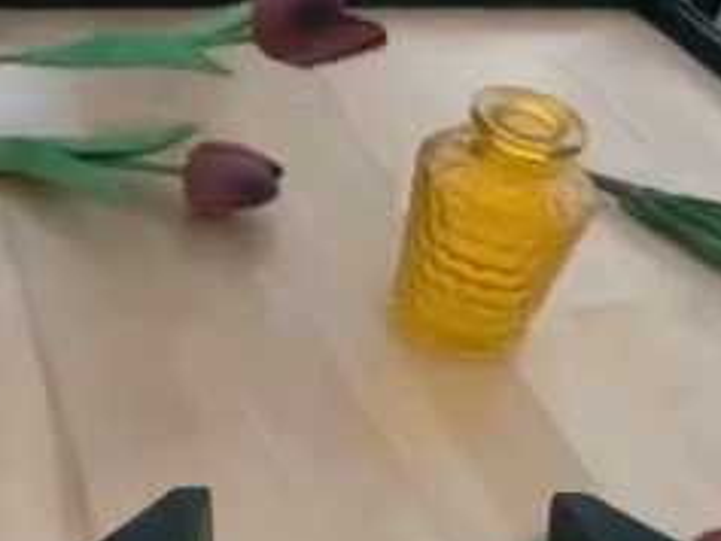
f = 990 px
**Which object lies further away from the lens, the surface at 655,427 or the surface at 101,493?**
surface at 655,427

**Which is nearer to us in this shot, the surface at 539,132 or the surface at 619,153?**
surface at 539,132

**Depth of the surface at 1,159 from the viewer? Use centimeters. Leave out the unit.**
45.0

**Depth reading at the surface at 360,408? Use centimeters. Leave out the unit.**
38.1

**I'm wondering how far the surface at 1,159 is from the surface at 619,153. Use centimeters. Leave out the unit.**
34.5

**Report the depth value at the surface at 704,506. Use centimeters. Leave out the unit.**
37.9

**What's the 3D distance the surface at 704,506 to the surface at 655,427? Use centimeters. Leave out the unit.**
4.1

